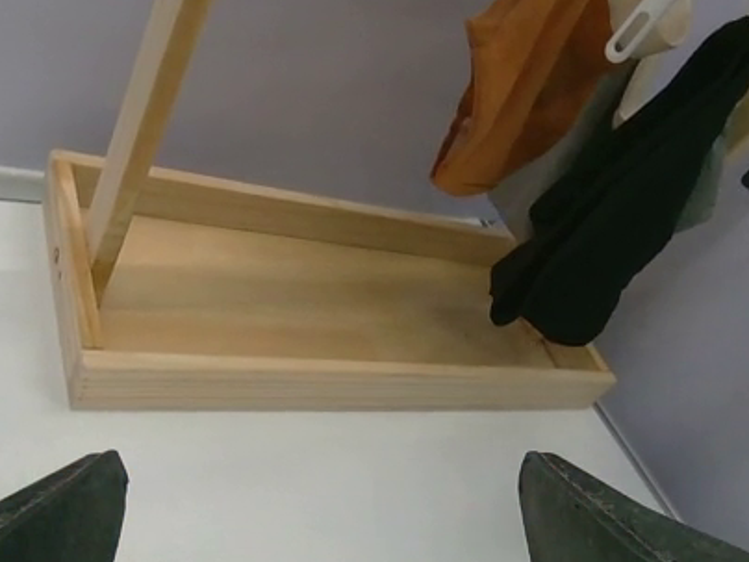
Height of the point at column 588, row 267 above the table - 19.1 cm.
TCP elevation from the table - 32.9 cm.
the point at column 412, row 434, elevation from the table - 0.0 cm.
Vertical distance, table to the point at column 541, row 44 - 31.4 cm.
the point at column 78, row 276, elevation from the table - 4.6 cm.
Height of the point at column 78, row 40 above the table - 13.1 cm.
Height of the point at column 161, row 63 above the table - 22.3 cm.
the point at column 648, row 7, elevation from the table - 36.5 cm.
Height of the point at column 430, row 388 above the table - 3.1 cm.
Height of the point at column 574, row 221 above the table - 21.8 cm.
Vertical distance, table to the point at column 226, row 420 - 0.0 cm.
